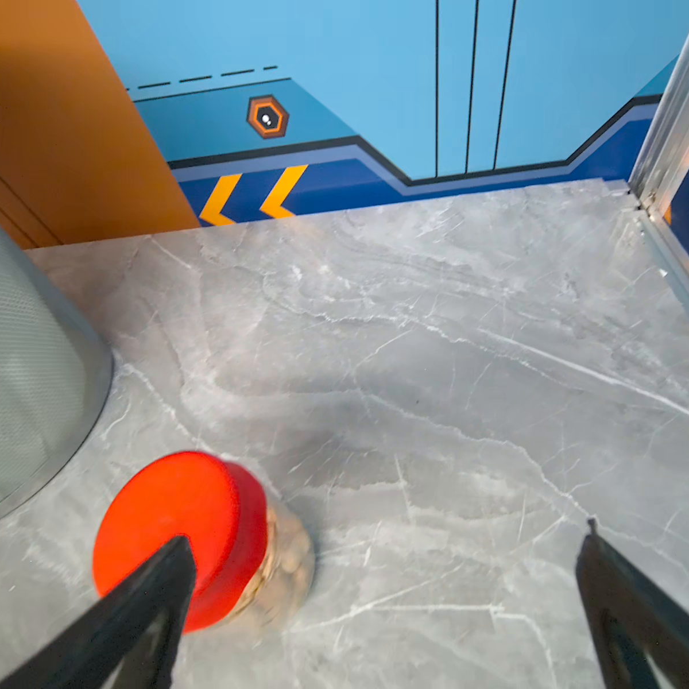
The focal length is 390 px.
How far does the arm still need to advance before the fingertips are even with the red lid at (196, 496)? 63 millimeters
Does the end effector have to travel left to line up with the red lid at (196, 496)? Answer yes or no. yes
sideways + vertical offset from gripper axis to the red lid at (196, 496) 87 millimeters left, then 51 millimeters down
